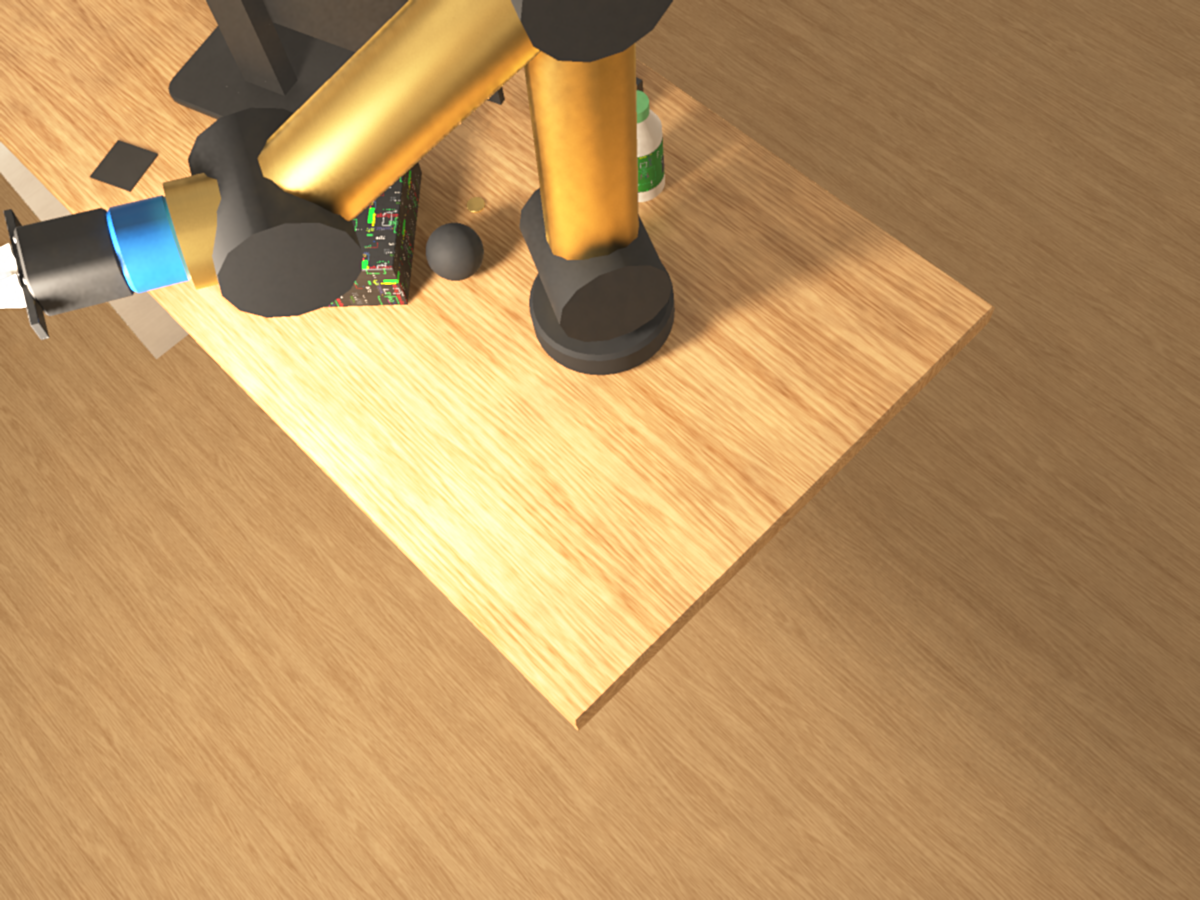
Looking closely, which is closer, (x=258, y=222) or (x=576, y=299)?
(x=258, y=222)

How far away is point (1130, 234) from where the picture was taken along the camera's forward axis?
2027mm

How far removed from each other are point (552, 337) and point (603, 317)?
0.075 m

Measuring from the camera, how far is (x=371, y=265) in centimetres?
111.8

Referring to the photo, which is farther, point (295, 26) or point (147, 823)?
point (147, 823)

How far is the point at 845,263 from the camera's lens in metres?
1.147

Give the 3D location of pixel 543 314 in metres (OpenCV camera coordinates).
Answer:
(-0.053, -0.128, 1.109)

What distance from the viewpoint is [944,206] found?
82.16 inches

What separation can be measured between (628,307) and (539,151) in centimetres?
18.5

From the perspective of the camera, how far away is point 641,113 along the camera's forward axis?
110.3cm

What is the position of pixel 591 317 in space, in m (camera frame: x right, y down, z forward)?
(-0.007, -0.116, 1.034)

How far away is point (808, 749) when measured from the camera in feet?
5.554

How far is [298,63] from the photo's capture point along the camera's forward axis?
4.314 feet

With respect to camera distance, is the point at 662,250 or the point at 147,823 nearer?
the point at 662,250

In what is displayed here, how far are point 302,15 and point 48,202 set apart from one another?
28.95 inches

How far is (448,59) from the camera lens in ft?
2.513

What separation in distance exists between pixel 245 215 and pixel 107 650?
4.129 ft
